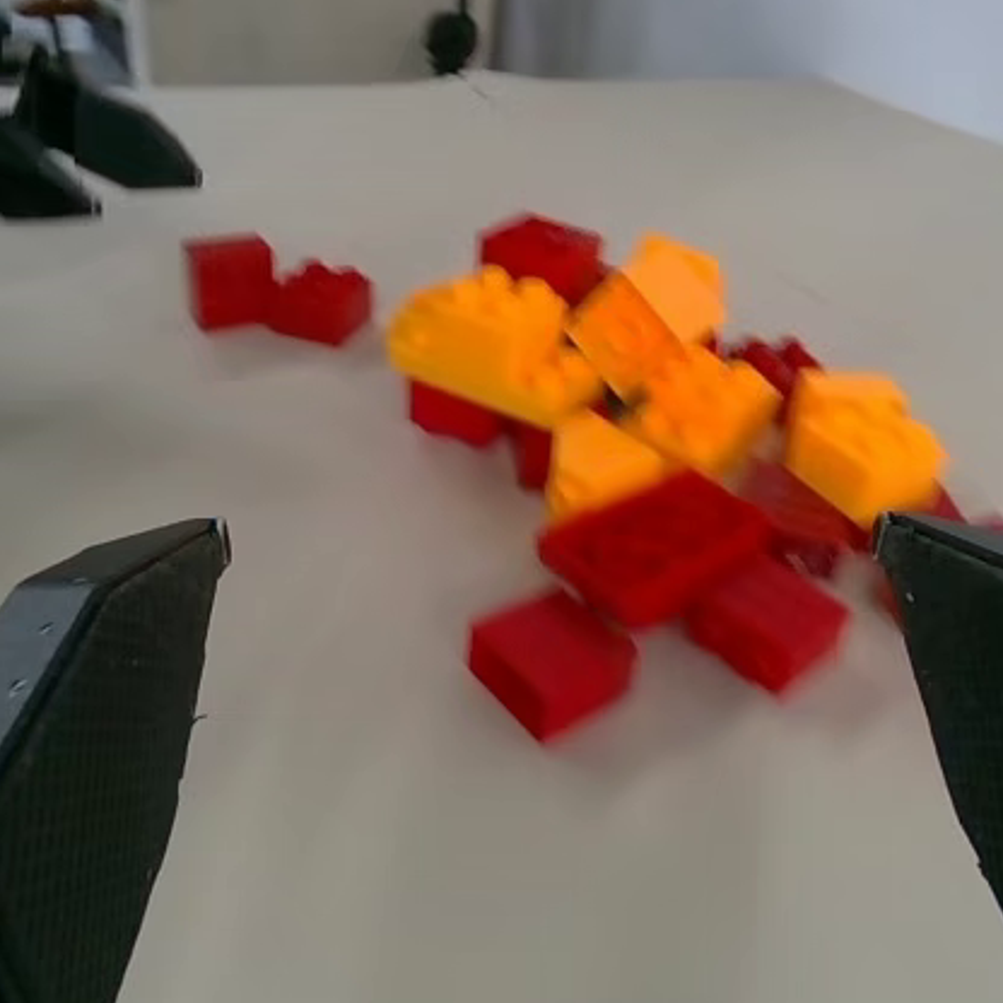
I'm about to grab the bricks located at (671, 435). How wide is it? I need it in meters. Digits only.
0.039
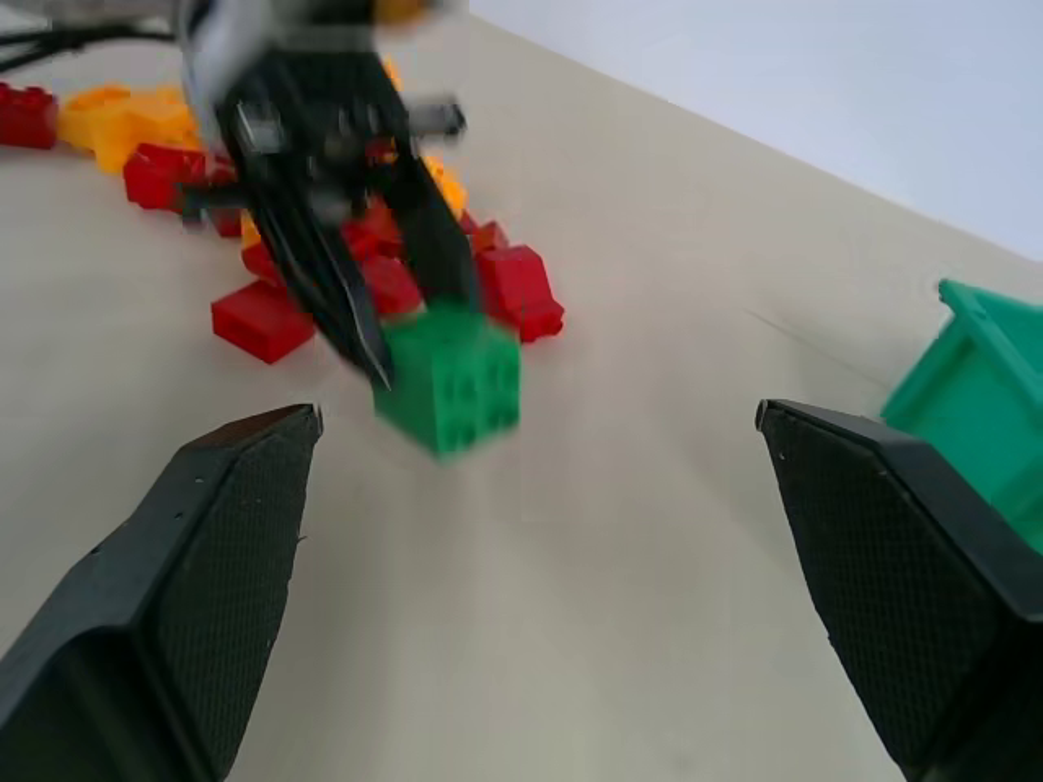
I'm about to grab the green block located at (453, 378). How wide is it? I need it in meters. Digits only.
0.040
